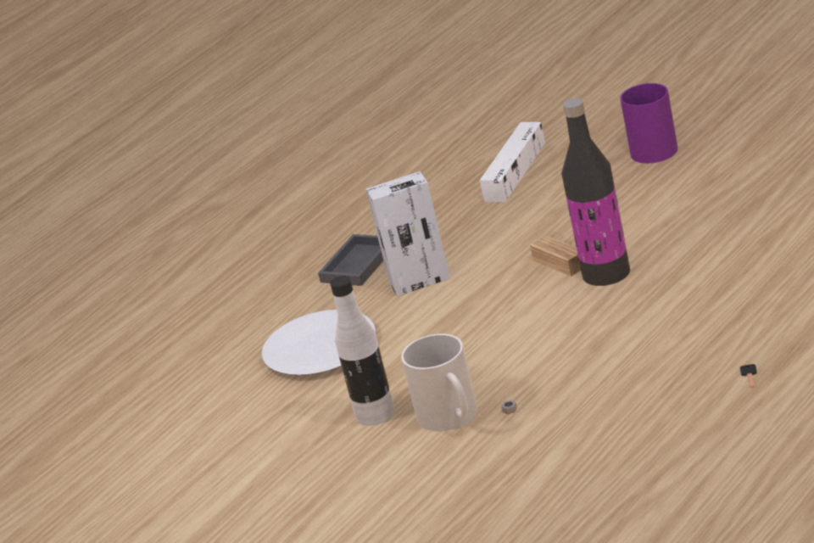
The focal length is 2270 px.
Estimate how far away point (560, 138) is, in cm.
397.0
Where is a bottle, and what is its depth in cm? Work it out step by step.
Position in the image: (593, 204)
Opposite edges: (566, 196), (614, 187)
Span in pixels = √((614 − 566)² + (196 − 187)²) = 49 px
Actual span ≈ 7.5 cm
Depth = focal length × actual span ÷ span in pixels = 2270 × 7.5 ÷ 49 = 347.4 cm
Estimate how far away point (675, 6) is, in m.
4.341
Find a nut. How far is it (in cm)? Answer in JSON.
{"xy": [509, 406], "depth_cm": 326.1}
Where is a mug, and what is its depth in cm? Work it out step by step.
Position in the image: (649, 123)
Opposite edges: (642, 84), (656, 162)
Span in pixels = √((656 − 642)² + (162 − 84)²) = 79 px
Actual span ≈ 13.7 cm
Depth = focal length × actual span ÷ span in pixels = 2270 × 13.7 ÷ 79 = 393.7 cm
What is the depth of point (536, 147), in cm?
392.8
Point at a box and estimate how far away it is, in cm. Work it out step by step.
Position in the image: (512, 162)
Opposite edges: (499, 153), (526, 171)
Span in pixels = √((526 − 499)² + (171 − 153)²) = 32 px
Actual span ≈ 5.5 cm
Depth = focal length × actual span ÷ span in pixels = 2270 × 5.5 ÷ 32 = 390.2 cm
